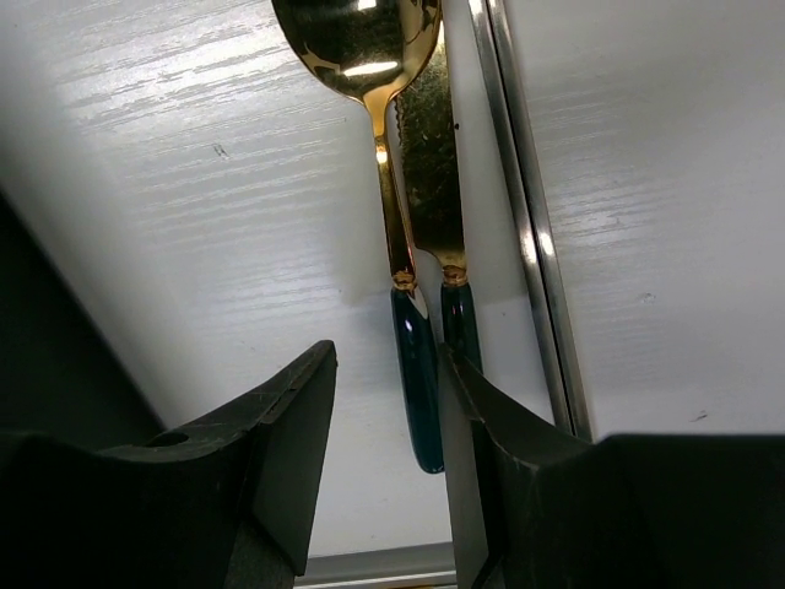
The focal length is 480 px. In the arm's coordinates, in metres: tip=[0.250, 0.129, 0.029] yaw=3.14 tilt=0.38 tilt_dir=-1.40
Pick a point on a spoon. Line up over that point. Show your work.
Spoon: at (415, 368)
Going straight down, the gripper lands at: (388, 331)
Offset right in the image ~ 0.009 m
Offset up in the image ~ -0.013 m
Image right, in the arm's axes = (cos(yaw), sin(yaw)) = (cos(3.14), sin(3.14)) = (-1.000, 0.002)
Image up, in the arm's axes = (-sin(yaw), cos(yaw)) = (-0.002, -1.000)
Move = offset right * image right + offset up * image up = 0.009 * (-1.000, 0.002) + (-0.013) * (-0.002, -1.000) = (-0.009, 0.013) m
New position = tip + move = (0.250, 0.129) + (-0.009, 0.013) = (0.241, 0.142) m
Distance to move = sqrt((-0.009)**2 + 0.013**2) = 0.016 m
Lined up to begin with (within 0.02 m)? 0.016 < 0.02, so yes
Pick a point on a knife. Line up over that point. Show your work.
Knife: at (433, 160)
Going straight down, the gripper lands at: (388, 331)
Offset right in the image ~ 0.013 m
Offset up in the image ~ 0.056 m
Image right, in the arm's axes = (cos(yaw), sin(yaw)) = (cos(3.14), sin(3.14)) = (-1.000, 0.002)
Image up, in the arm's axes = (-sin(yaw), cos(yaw)) = (-0.002, -1.000)
Move = offset right * image right + offset up * image up = 0.013 * (-1.000, 0.002) + 0.056 * (-0.002, -1.000) = (-0.013, -0.056) m
New position = tip + move = (0.250, 0.129) + (-0.013, -0.056) = (0.237, 0.073) m
Distance to move = sqrt((-0.013)**2 + (-0.056)**2) = 0.057 m
Lined up to begin with (within 0.02 m)? 0.057 >= 0.02, so no
